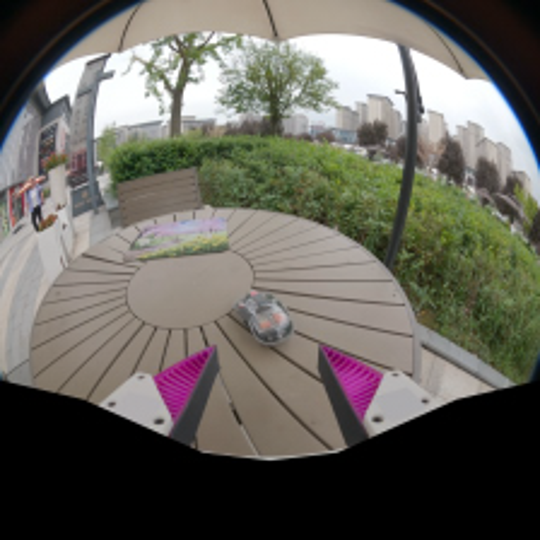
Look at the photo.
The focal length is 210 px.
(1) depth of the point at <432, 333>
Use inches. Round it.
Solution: Looks like 48 in.
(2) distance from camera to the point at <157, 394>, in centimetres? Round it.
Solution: The depth is 8 cm.
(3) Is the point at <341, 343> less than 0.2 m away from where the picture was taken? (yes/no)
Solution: no
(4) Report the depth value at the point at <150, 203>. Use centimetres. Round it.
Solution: 100 cm or so.
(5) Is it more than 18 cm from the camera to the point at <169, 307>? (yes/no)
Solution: yes
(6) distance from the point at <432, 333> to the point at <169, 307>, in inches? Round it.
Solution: Around 68 in, point to point.
